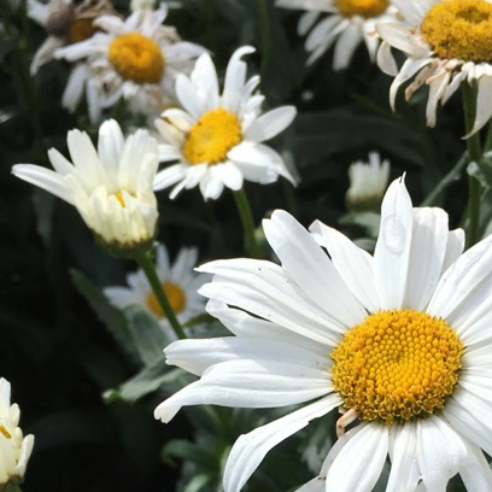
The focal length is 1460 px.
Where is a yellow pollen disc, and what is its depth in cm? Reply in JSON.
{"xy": [397, 365], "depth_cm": 27.9}
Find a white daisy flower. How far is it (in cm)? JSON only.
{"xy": [398, 363], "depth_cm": 27.9}
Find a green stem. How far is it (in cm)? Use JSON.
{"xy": [261, 13], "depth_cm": 43.8}
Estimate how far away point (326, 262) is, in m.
0.289
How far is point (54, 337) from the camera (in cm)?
50.0
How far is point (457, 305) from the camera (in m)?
0.285
